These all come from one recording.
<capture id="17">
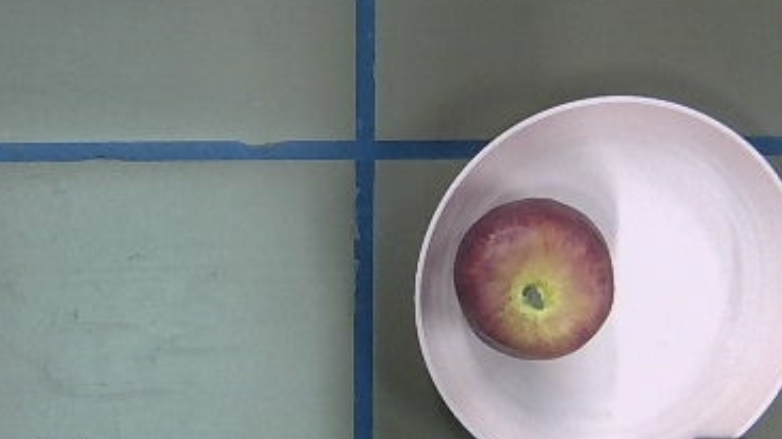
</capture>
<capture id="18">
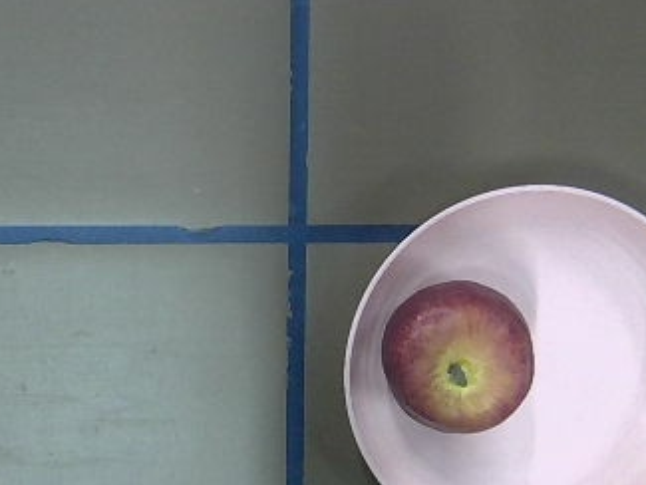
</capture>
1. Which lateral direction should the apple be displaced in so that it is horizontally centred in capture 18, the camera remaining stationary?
left
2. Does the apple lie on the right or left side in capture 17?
right
